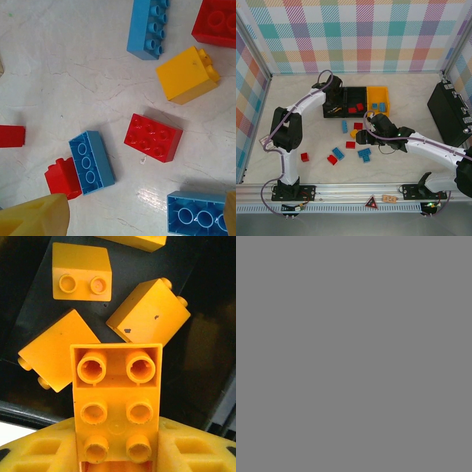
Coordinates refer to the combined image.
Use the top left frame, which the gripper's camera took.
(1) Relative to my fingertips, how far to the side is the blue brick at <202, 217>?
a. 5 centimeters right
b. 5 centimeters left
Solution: a.
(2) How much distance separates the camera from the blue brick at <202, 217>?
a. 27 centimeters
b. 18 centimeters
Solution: b.
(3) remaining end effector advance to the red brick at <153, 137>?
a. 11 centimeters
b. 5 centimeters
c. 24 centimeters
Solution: a.
